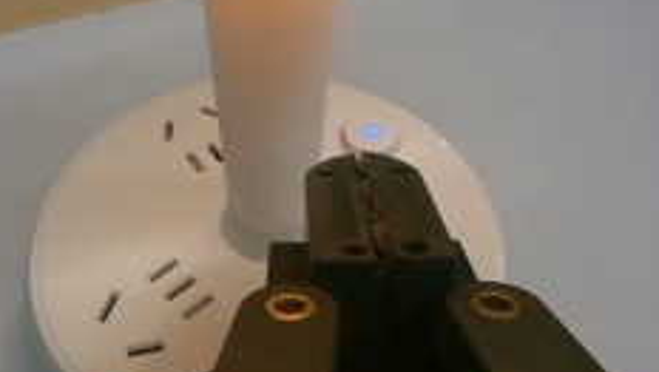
Which of these two is further from the camera: point (x=359, y=359), the small lit button at (x=373, y=134)?
A. point (x=359, y=359)
B. the small lit button at (x=373, y=134)
=> B.
Checking: how far is point (x=353, y=203) from my camera right now?
A. 2.5 inches
B. 3.6 inches
=> B.
Depth of point (x=649, y=217) minus depth of point (x=123, y=151)?
A. 2.3 inches
B. 1.5 inches
=> B.
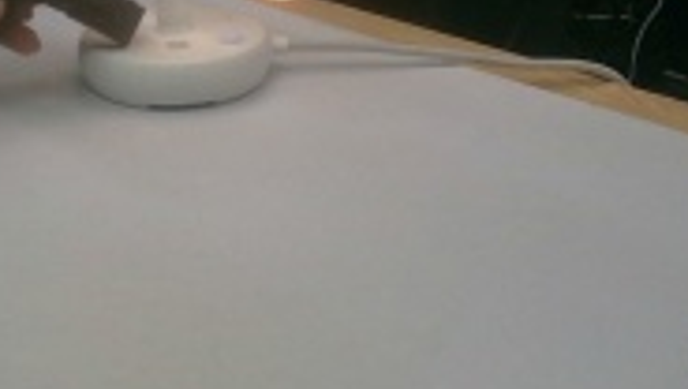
Which of these two is further from the camera: point (x=375, y=144), point (x=641, y=72)?
A. point (x=641, y=72)
B. point (x=375, y=144)
=> A.
Checking: how far is point (x=592, y=110) from my camera right now?
A. 19.2 inches
B. 36.4 inches
=> A.
Depth of point (x=1, y=28) minus depth of point (x=278, y=334)?
A. 2.7 inches
B. 5.4 inches
=> B.
